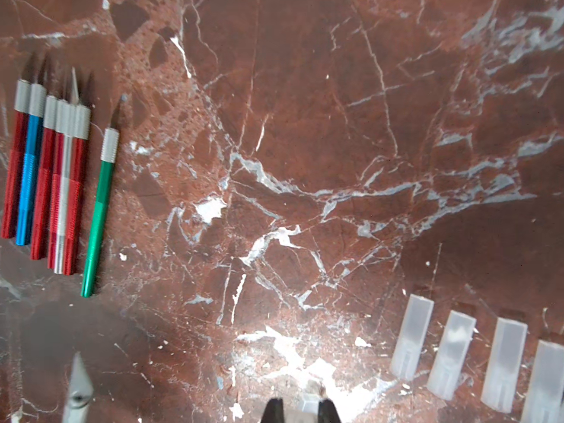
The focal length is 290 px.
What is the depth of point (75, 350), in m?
0.23
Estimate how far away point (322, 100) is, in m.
0.16
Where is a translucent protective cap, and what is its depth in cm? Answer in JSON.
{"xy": [458, 332], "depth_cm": 14.6}
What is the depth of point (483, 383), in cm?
14.6
